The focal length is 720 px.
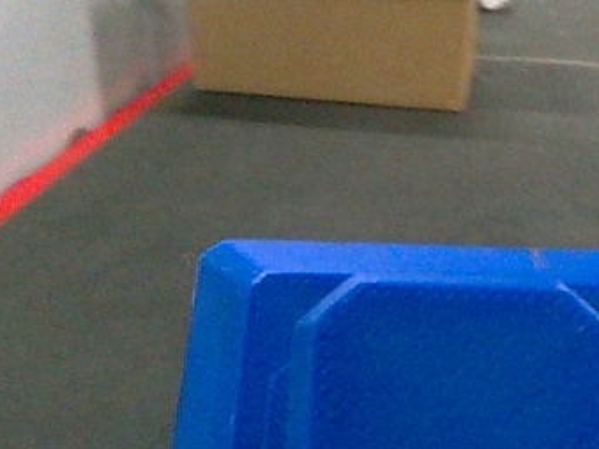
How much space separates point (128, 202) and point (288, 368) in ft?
2.737

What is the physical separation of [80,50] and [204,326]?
1058mm

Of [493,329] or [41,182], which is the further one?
[41,182]

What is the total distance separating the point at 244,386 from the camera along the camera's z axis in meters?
0.066

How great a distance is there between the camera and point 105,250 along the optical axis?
30.32 inches

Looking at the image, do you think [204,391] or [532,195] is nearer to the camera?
[204,391]

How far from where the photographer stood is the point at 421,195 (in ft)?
2.860

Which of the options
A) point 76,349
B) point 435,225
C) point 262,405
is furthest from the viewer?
point 435,225

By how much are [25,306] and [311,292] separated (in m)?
0.665

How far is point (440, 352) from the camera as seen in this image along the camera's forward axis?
0.218 feet

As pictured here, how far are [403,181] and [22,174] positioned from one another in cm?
49.2

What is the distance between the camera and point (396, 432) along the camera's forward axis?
0.065 metres

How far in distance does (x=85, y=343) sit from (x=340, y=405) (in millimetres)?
595

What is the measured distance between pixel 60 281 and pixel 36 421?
20.3 centimetres

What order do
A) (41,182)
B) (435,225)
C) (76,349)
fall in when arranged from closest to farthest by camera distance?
(76,349) < (435,225) < (41,182)

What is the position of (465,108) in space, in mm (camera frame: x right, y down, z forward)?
(273, -189, 1165)

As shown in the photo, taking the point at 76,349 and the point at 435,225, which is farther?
the point at 435,225

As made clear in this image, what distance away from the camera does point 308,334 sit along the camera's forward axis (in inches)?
2.59

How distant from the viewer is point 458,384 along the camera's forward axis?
0.066m

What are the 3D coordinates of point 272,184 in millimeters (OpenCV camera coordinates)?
(-33, -50, 912)

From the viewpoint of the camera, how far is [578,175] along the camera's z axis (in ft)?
3.023

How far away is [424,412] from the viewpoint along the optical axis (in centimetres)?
6.5

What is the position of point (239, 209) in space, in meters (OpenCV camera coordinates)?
(-0.070, -0.017, 0.852)
